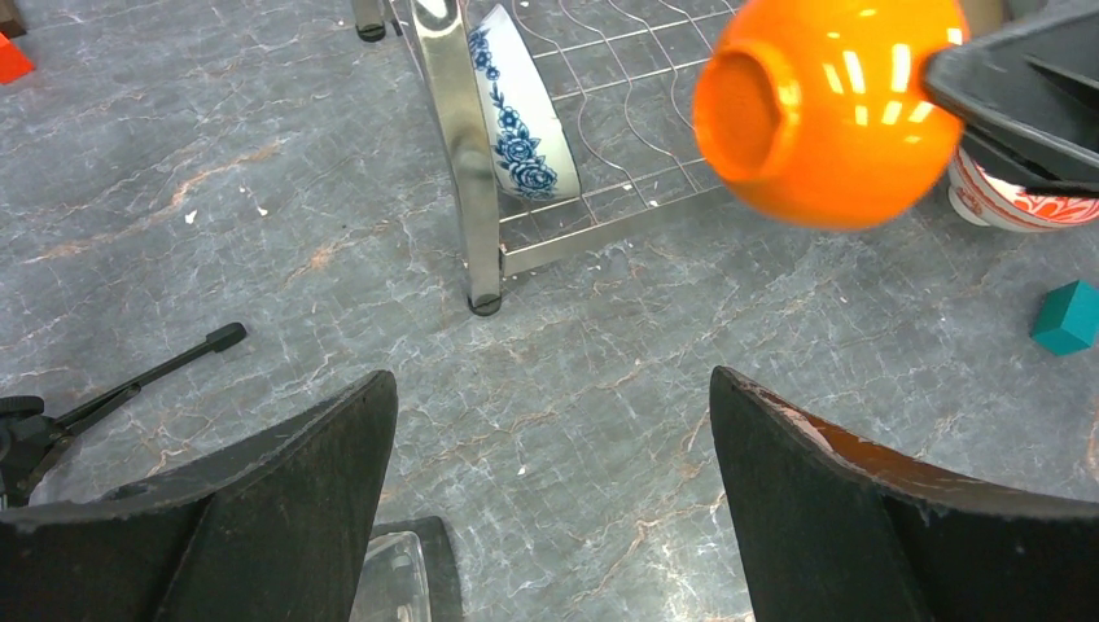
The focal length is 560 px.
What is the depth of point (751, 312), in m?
0.41
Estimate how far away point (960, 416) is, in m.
0.39
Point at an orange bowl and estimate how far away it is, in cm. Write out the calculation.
Location: (826, 135)
Edges: (694, 114), (949, 114)
Apparent span = 949 - 694 = 255 px
Actual span: about 9.5 cm
Distance = focal length * actual span / apparent span = 560 * 9.5 / 255 = 20.9 cm
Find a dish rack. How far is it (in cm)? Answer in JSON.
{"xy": [620, 58], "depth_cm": 48.1}
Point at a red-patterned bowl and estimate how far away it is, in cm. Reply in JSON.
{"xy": [990, 201], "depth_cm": 41.3}
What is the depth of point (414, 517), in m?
0.33
